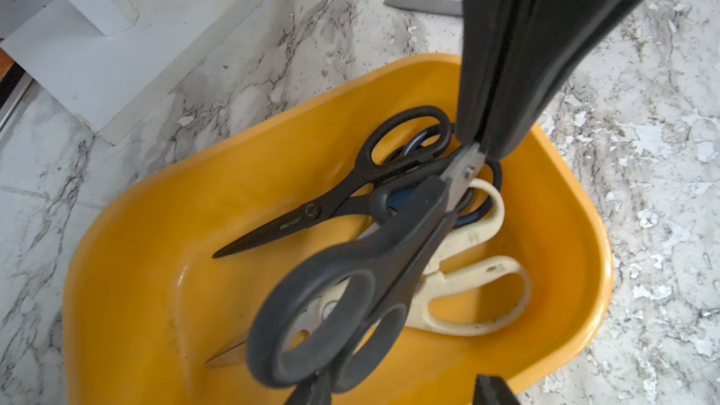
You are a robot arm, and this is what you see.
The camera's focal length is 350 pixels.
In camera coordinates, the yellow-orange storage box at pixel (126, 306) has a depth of 19 cm.
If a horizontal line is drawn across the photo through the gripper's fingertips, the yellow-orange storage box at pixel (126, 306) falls above it.
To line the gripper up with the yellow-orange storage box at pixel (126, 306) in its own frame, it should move 15 cm left and 5 cm down.
